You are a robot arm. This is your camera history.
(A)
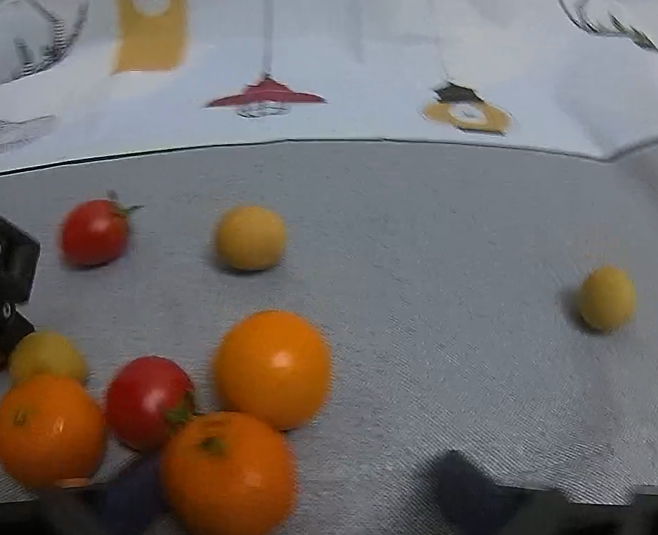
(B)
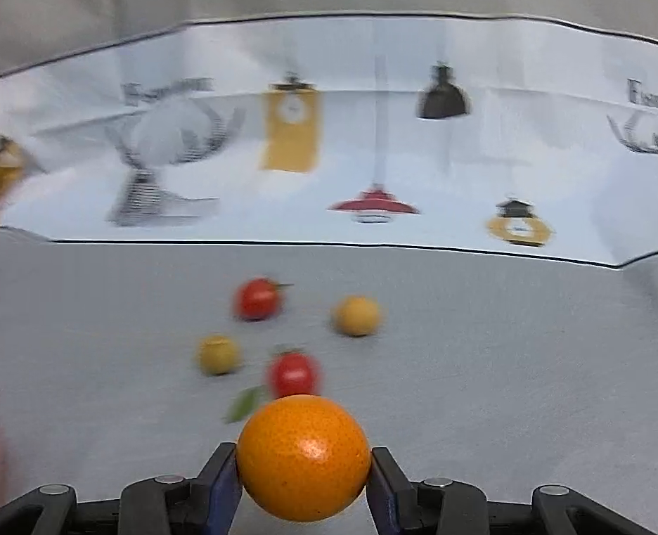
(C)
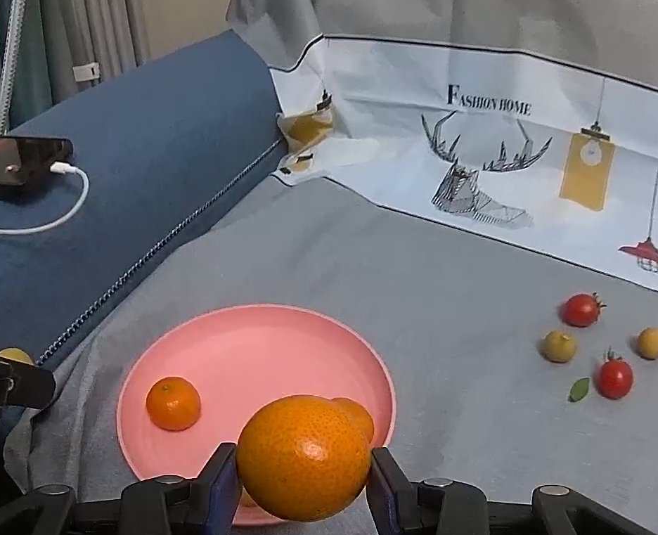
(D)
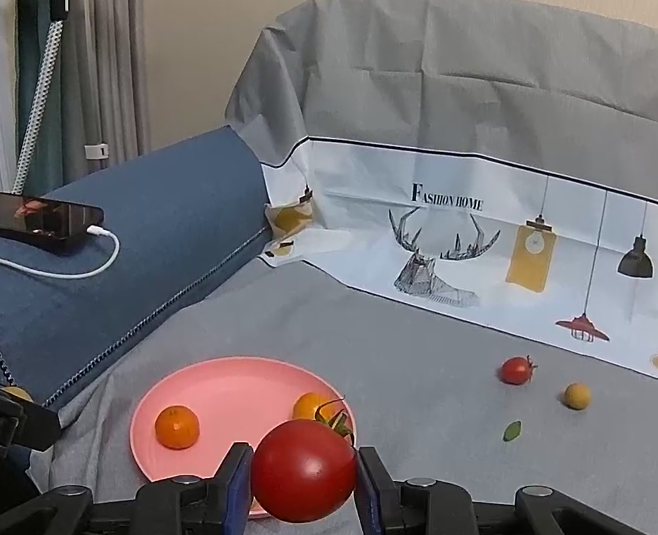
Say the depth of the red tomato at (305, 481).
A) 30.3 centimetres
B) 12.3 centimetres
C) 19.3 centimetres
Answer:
B
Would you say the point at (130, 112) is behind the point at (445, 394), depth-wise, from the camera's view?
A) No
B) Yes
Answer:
B
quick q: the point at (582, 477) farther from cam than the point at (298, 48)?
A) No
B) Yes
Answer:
A
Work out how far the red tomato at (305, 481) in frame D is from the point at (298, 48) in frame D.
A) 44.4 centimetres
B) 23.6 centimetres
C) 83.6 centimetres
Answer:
C
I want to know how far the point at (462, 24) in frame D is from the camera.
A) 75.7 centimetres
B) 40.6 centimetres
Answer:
A
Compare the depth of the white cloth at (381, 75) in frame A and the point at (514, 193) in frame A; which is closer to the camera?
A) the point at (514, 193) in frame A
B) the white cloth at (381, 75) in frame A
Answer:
A
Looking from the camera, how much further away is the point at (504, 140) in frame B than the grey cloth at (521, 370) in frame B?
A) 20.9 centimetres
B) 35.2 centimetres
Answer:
A
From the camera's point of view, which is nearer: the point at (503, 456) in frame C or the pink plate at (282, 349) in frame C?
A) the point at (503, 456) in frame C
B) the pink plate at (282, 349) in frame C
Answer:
A
